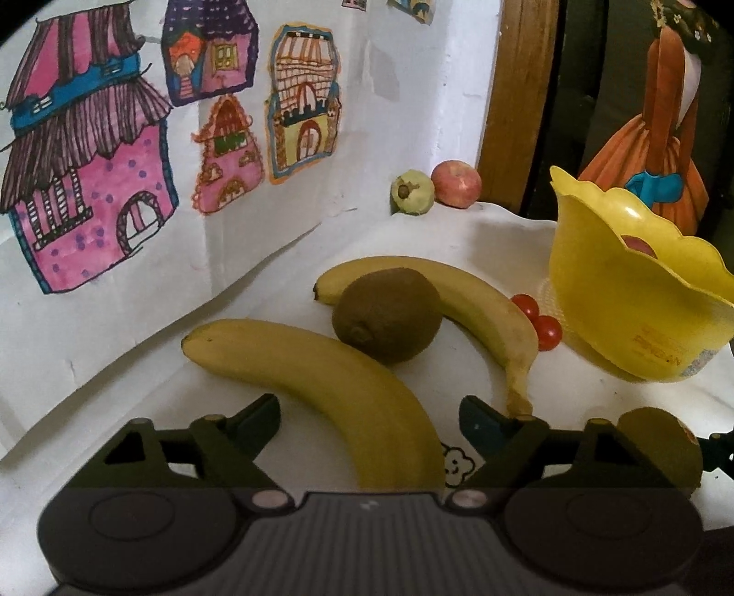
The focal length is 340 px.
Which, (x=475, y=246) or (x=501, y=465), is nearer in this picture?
(x=501, y=465)

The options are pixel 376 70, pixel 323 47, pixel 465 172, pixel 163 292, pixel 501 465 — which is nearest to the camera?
pixel 501 465

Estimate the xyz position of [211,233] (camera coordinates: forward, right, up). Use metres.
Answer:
(0.153, -0.079, 0.042)

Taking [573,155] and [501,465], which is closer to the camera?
[501,465]

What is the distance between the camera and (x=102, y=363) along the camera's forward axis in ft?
0.374

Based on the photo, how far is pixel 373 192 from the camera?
329 mm

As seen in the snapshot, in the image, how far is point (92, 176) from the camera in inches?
3.47

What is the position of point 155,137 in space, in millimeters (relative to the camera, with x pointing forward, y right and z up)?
(105, -89, 75)

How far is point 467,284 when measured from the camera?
0.219 meters

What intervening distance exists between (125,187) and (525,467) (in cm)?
16.5

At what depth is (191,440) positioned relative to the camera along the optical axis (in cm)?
7.9

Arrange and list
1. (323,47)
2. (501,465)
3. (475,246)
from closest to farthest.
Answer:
(501,465) < (323,47) < (475,246)

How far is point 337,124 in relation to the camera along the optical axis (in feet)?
0.725

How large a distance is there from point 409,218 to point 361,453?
0.299 m

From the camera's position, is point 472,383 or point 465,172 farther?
point 465,172

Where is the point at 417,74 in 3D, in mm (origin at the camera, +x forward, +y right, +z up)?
(310, 55, 276)

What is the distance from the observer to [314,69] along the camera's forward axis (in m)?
0.174

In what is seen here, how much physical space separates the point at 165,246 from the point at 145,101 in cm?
6.7

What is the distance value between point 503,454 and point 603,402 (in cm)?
16.2

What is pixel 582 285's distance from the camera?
0.634ft

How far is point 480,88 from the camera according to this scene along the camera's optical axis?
37.9 centimetres

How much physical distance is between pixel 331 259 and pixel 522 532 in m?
0.254

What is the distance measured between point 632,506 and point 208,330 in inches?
7.14
